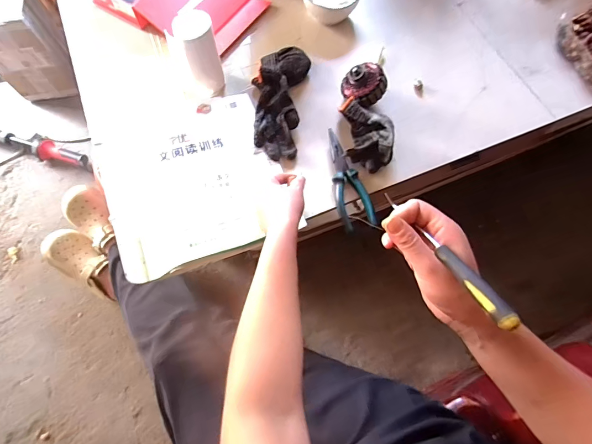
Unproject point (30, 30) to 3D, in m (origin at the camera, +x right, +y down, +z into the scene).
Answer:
(-0.729, -0.528, 0.928)

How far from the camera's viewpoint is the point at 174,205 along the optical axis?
0.555 m

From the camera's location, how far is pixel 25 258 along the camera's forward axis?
995 millimetres

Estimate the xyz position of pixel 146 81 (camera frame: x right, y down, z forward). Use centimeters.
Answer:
(-29.5, -27.7, 67.9)

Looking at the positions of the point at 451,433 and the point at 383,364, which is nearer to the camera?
the point at 451,433

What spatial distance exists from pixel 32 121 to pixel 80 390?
2.816ft

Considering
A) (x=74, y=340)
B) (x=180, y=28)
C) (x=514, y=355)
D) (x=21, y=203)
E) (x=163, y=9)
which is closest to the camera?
(x=514, y=355)

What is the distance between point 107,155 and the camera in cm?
60.3

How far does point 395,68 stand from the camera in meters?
0.693

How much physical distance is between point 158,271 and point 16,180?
0.865 metres

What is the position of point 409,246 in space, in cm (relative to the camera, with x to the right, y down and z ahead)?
(10.7, 2.3, 34.0)

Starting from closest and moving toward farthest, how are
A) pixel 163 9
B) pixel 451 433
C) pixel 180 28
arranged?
pixel 451 433 < pixel 180 28 < pixel 163 9

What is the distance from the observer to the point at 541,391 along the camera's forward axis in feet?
1.130

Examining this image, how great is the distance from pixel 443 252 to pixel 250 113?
437 mm

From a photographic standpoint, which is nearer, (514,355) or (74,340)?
(514,355)

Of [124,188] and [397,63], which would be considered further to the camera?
[397,63]

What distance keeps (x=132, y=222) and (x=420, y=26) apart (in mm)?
657

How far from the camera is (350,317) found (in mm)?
943

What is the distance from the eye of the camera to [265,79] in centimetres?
63.1

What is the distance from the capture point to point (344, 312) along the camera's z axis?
943 millimetres

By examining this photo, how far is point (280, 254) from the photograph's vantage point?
1.328 ft

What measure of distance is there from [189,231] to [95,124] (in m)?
0.304

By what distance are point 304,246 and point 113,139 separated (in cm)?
51.6
